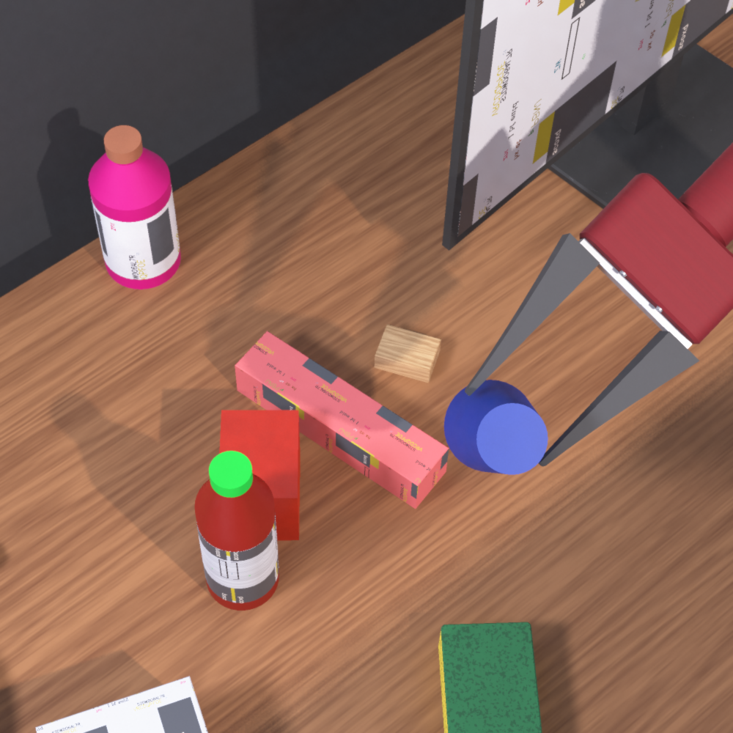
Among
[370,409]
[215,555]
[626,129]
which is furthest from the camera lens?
[626,129]

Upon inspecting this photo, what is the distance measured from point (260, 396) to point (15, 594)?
25.5 cm

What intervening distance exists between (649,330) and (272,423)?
0.36 meters

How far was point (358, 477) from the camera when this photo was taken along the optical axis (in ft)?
4.24

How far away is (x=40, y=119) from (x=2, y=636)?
0.44m

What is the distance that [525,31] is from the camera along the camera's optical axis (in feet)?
3.75

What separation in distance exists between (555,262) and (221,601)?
1.281 ft

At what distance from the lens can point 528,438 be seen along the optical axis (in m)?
1.01

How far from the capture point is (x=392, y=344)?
1339 millimetres

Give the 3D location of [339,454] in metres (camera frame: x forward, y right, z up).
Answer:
(1.297, -0.023, -0.073)

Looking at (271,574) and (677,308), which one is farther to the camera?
(271,574)

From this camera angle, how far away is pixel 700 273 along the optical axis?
3.418 ft

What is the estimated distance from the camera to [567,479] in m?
1.30

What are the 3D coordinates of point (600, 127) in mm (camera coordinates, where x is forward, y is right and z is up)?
(1487, 221, 226)

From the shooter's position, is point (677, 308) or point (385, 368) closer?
point (677, 308)

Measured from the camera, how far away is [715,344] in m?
1.37

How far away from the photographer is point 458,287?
1.40 metres
